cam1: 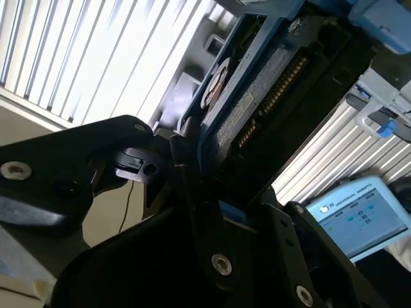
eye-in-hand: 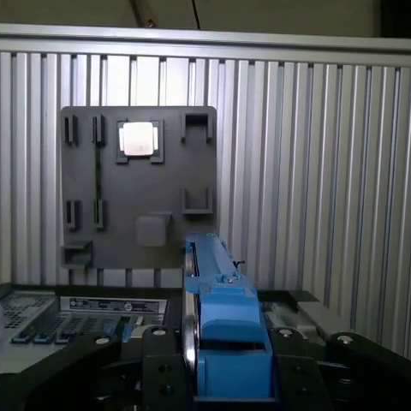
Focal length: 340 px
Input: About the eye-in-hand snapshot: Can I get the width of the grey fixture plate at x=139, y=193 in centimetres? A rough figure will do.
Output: 21 centimetres
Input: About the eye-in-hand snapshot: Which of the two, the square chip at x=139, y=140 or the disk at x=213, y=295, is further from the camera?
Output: The square chip
